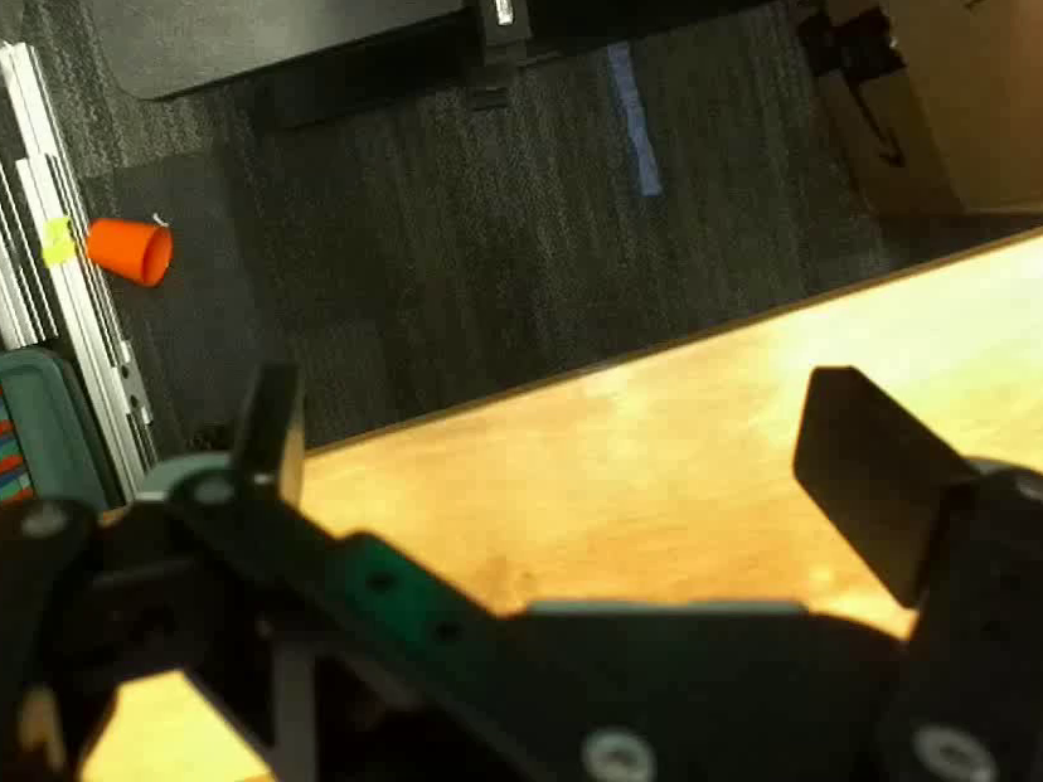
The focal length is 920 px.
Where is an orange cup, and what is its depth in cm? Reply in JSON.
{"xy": [130, 244], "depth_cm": 127.1}
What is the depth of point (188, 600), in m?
0.113
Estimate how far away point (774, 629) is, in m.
0.093
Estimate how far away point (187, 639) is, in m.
0.115
